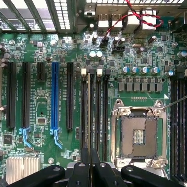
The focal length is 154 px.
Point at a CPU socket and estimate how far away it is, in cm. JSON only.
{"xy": [138, 132], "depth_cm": 21.3}
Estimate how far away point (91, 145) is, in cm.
21.3
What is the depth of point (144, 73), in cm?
21.6
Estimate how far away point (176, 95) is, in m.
0.212
